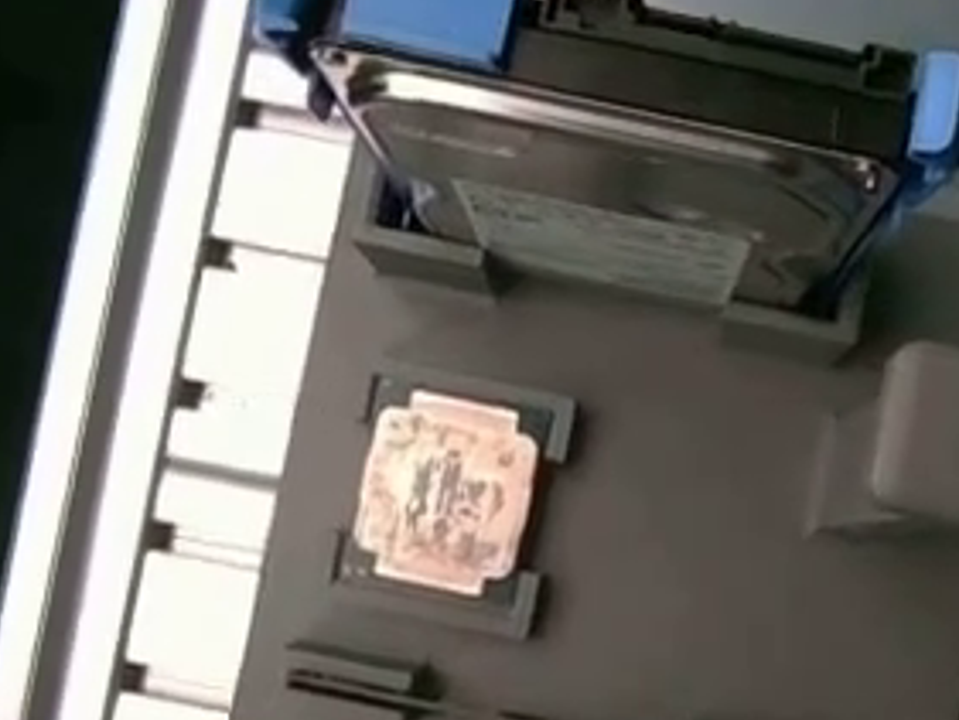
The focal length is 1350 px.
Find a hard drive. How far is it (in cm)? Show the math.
Position in the image: (578, 131)
Edge pixels: (287, 53), (913, 206)
Size in the image = sqrt((913 - 287)**2 + (206 - 53)**2) = 644 px
True size ~ 11.2 cm
Depth = focal length * true size / size in the image = 1350 * 11.2 / 644 = 23.5 cm
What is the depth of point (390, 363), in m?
0.352
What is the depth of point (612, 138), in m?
0.223
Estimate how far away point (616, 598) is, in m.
0.362
